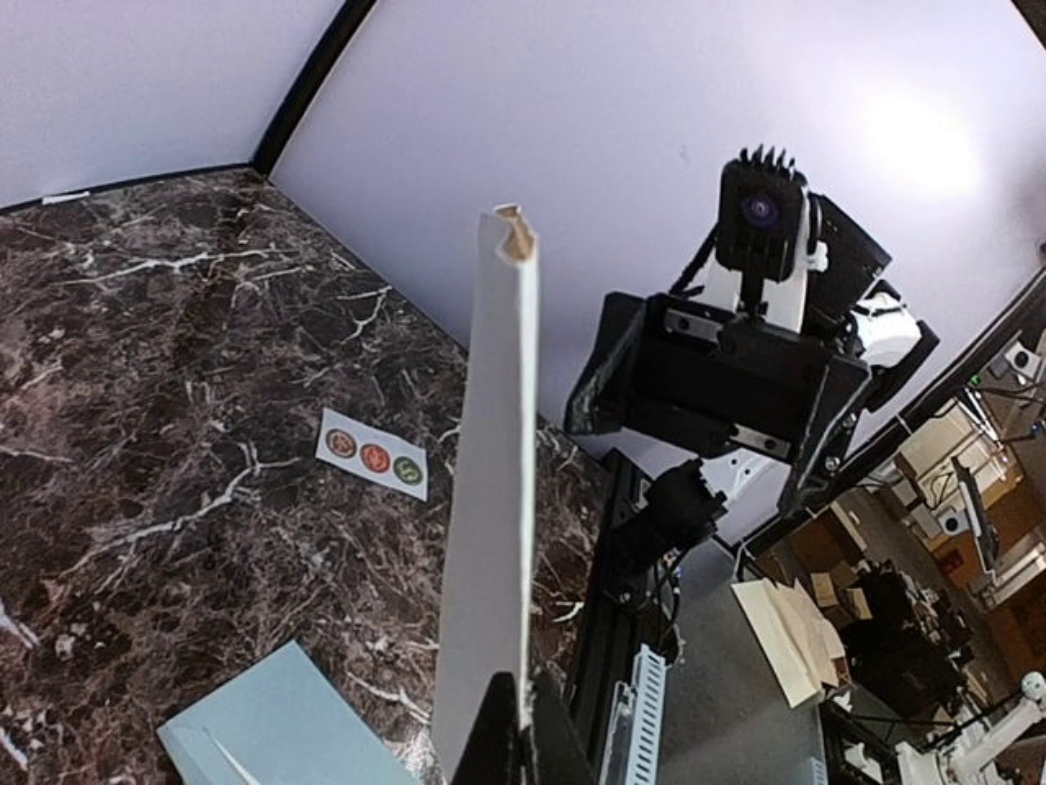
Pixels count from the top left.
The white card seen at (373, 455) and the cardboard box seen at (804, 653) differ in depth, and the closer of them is the white card.
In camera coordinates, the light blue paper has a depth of 29.0 centimeters.
